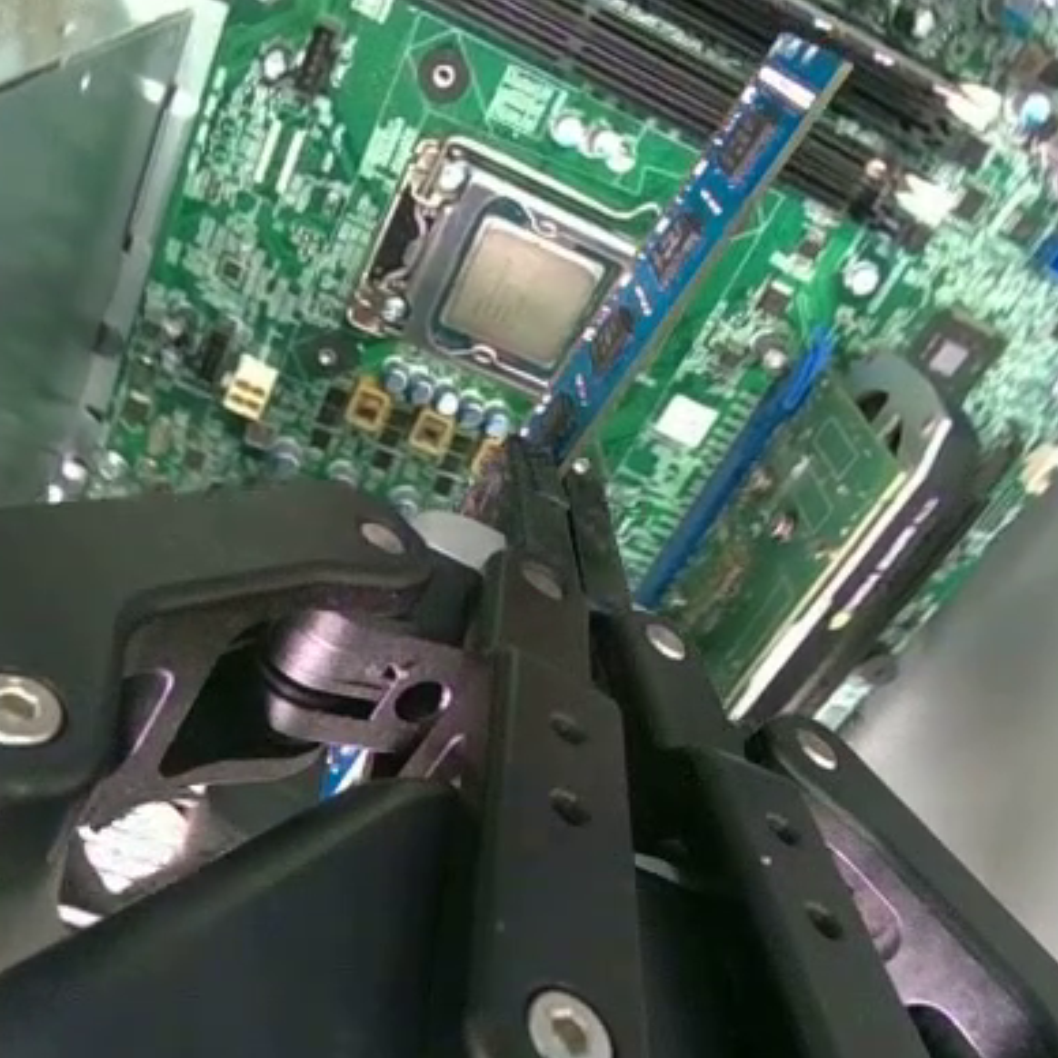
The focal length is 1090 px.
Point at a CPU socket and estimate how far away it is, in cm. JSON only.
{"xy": [489, 274], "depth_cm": 26.7}
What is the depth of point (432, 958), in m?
0.07
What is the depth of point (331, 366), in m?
0.29
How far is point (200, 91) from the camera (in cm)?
25.5
